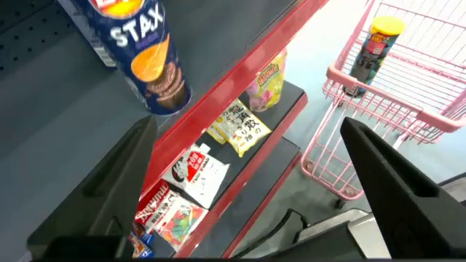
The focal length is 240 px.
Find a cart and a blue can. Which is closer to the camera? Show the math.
Cart: at (419, 113), depth ≈ 51.9 cm
Blue can: at (127, 21), depth ≈ 19.6 cm
Compare the depths: 19.6 < 51.9
Closer: blue can
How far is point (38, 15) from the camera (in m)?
0.376
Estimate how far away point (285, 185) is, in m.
1.147
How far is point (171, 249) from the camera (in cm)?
61.0
